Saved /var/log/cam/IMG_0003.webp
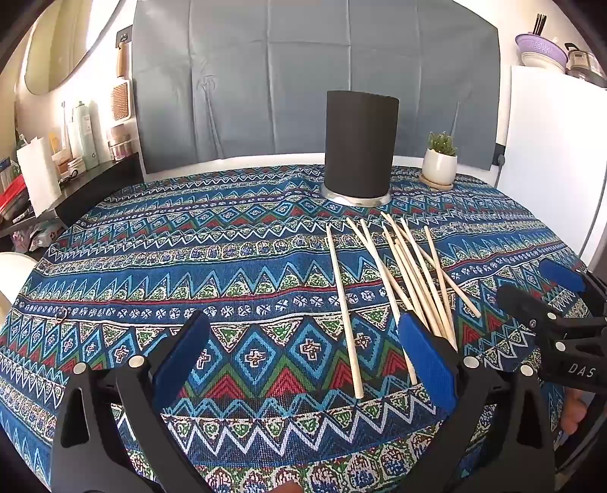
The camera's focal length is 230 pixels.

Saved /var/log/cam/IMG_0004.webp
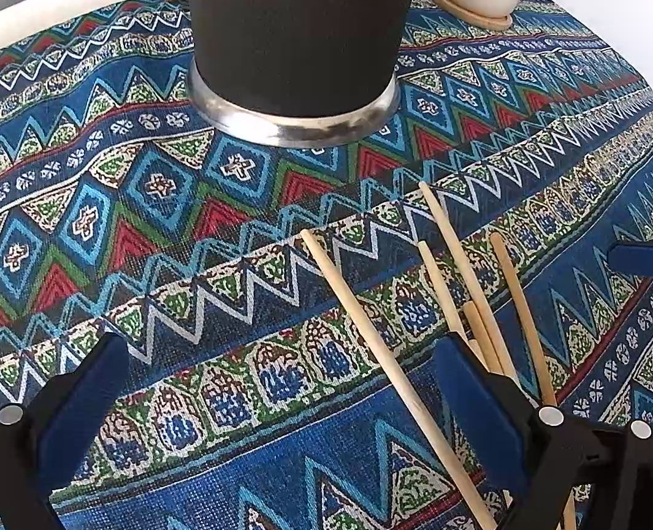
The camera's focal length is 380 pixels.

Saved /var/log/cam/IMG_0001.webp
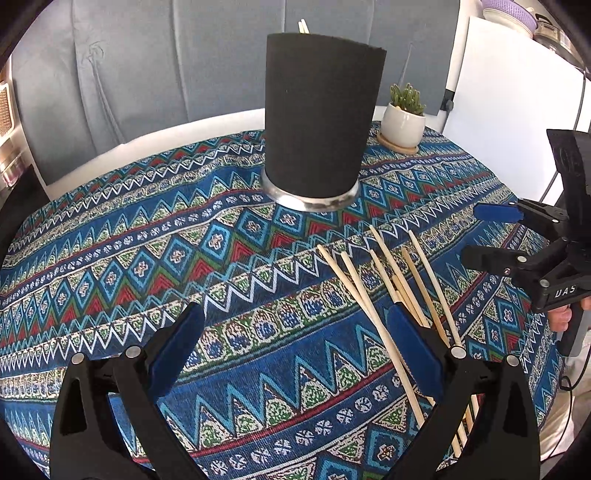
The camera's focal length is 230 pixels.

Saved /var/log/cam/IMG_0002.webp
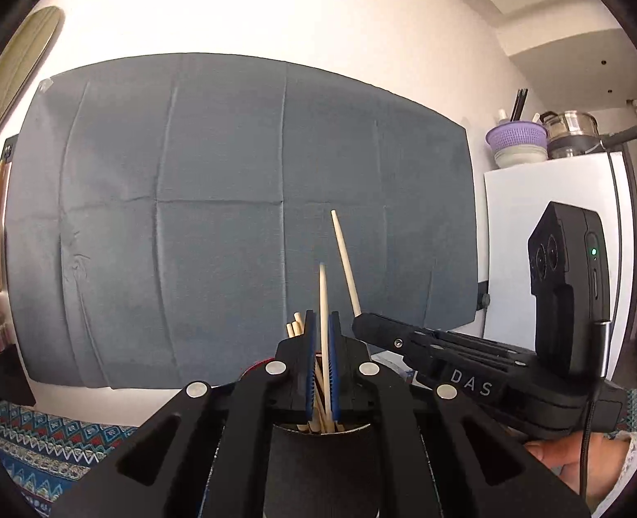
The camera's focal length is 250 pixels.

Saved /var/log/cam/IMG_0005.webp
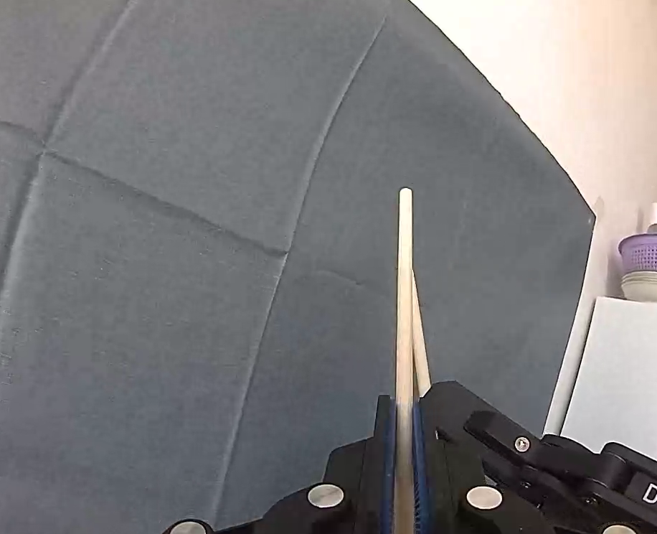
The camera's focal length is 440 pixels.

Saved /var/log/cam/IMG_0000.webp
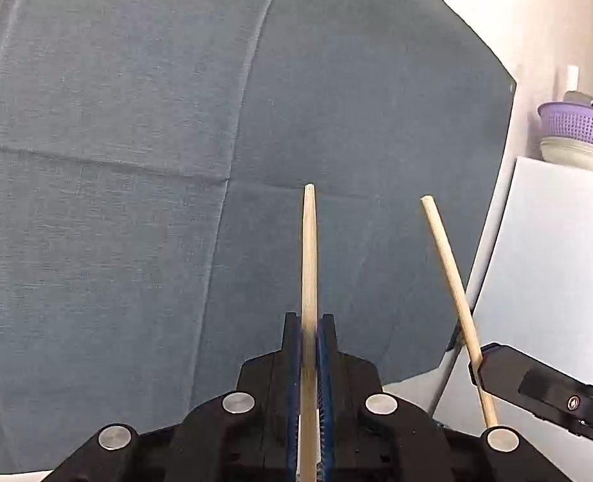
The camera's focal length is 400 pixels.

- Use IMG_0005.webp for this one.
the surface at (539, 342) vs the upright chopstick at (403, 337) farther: the surface at (539, 342)
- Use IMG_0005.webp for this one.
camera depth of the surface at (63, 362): 256 millimeters
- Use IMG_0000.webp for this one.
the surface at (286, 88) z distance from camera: 342 millimeters
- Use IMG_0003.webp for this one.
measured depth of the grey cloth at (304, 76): 459 millimeters
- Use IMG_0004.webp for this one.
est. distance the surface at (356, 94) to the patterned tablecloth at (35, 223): 154 millimeters
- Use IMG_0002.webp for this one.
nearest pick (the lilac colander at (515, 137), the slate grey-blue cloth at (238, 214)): the slate grey-blue cloth
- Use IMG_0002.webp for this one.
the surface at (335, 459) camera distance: 94 millimeters
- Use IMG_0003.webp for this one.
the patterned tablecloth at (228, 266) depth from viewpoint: 217 millimeters
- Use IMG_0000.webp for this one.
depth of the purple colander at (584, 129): 601 millimeters
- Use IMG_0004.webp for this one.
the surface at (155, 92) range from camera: 167 millimeters
